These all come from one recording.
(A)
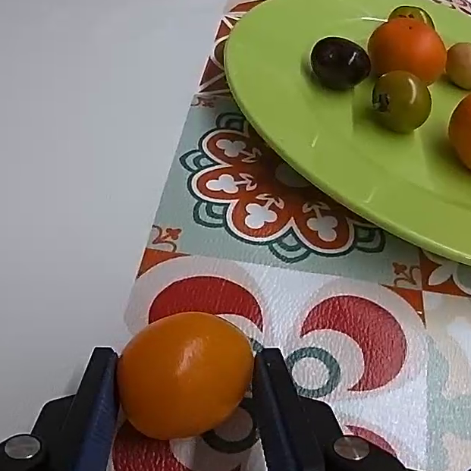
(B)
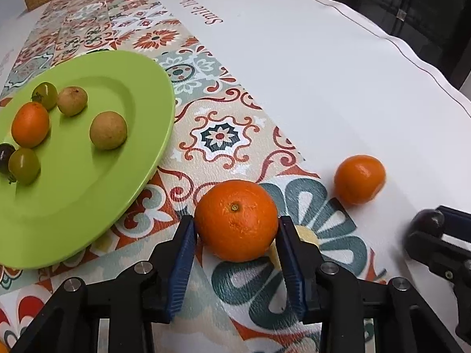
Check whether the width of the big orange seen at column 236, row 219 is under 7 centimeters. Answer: Yes
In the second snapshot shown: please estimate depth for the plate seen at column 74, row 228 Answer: The z-distance from the camera to the plate seen at column 74, row 228 is 11.6 centimeters.
